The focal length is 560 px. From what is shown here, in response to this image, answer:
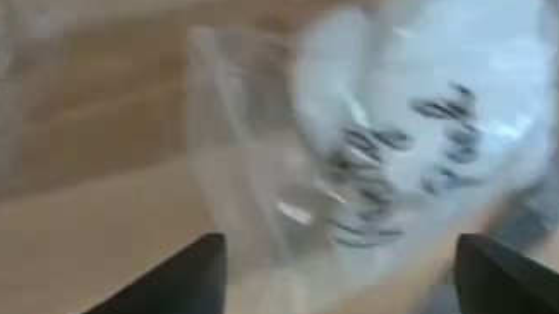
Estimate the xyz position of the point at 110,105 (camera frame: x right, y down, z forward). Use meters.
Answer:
(-0.038, -0.012, 0.126)

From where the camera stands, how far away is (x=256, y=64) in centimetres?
13.6

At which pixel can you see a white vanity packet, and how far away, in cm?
[408, 119], 13.2 cm

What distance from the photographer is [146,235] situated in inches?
5.70

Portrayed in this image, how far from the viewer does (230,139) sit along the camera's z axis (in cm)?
14.2

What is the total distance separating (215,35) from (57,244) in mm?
63

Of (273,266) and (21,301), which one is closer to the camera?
(21,301)

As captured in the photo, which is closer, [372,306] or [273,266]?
[273,266]

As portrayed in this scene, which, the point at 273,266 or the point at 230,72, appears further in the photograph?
the point at 273,266

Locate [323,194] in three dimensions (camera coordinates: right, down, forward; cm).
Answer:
(1.3, 1.1, 15.8)

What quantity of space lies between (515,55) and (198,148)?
8.3 cm

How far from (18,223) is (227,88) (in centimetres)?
5.8

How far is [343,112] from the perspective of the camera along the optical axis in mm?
126

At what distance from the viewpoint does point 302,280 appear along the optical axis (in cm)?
17.3

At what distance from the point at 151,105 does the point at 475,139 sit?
0.084 meters

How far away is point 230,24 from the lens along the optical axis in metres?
0.129

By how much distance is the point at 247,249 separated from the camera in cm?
15.9

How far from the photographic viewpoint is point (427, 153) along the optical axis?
141 mm
